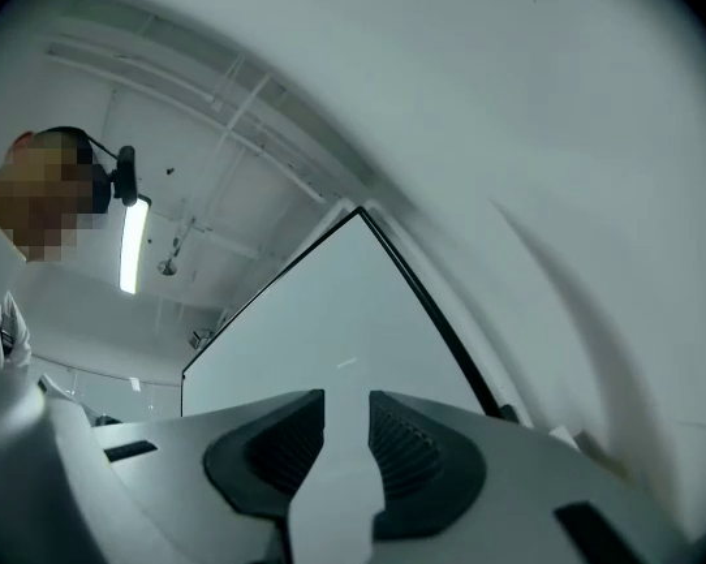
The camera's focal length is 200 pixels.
measured depth of pixel (343,326) ... 0.39 m.
whiteboard in frame ... Yes.
pixel (317,358) vs pixel (201,401) closest ... Pixel (317,358).
